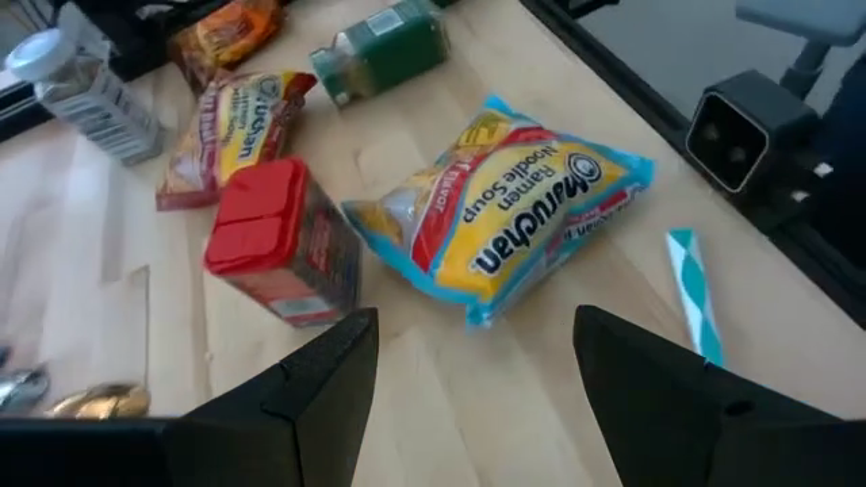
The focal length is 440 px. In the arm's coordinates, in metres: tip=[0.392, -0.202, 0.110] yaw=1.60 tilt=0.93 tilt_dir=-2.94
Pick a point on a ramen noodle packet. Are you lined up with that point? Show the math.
Ramen noodle packet: pixel (485, 221)
Where the gripper would land, going straight down: (518, 419)
Gap right in the image ≈ -0.003 m
Gap up in the image ≈ 0.078 m
Image right, in the arm's axes = (cos(yaw), sin(yaw)) = (cos(1.60), sin(1.60)) = (-0.029, 1.000)
Image up, in the arm's axes = (-sin(yaw), cos(yaw)) = (-1.000, -0.029)
Move = gap right × image right + gap up × image up = -0.003 × (-0.029, 1.000) + 0.078 × (-1.000, -0.029) = (-0.078, -0.005) m
Target = tip + move = (0.392, -0.202) + (-0.078, -0.005) = (0.314, -0.207) m
Length of the move = √((-0.078)² + (-0.005)²) = 0.078 m
Lined up (within 0.02 m)? 0.078 ≥ 0.02, so no
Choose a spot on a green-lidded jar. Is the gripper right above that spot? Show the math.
Green-lidded jar: pixel (393, 46)
Where the gripper would land, going straight down: (518, 419)
Gap right in the image ≈ -0.065 m
Gap up in the image ≈ 0.270 m
Image right, in the arm's axes = (cos(yaw), sin(yaw)) = (cos(1.60), sin(1.60)) = (-0.029, 1.000)
Image up, in the arm's axes = (-sin(yaw), cos(yaw)) = (-1.000, -0.029)
Move = gap right × image right + gap up × image up = -0.065 × (-0.029, 1.000) + 0.270 × (-1.000, -0.029) = (-0.268, -0.073) m
Target = tip + move = (0.392, -0.202) + (-0.268, -0.073) = (0.124, -0.275) m
Length of the move = √((-0.268)² + (-0.073)²) = 0.278 m
Lined up (within 0.02 m)? 0.278 ≥ 0.02, so no
